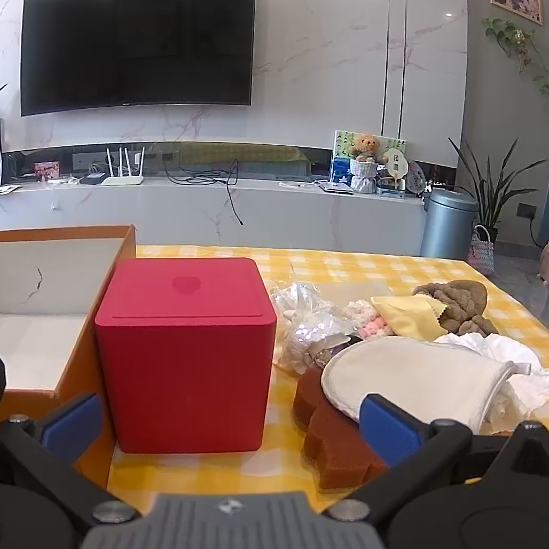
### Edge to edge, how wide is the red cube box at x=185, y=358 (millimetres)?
About 110 mm.

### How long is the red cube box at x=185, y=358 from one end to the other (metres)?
About 0.155 m.

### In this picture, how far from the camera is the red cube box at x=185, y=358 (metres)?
About 0.250 m.

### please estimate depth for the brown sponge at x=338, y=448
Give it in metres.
About 0.256 m.

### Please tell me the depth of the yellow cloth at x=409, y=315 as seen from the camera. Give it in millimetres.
About 399 mm.

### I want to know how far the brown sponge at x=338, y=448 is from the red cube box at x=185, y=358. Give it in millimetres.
About 121 mm.

